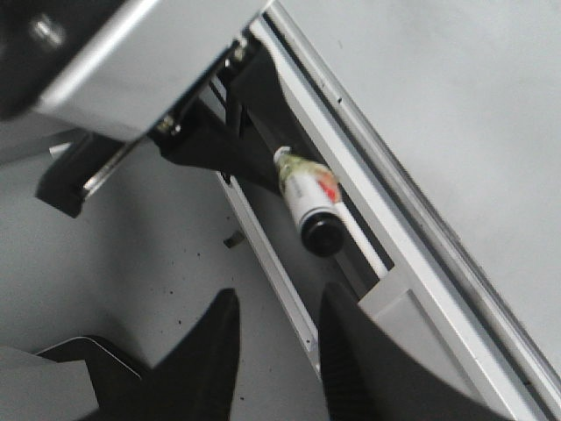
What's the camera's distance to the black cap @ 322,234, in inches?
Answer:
5.3 inches
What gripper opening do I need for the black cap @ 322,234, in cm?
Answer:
1.3 centimetres
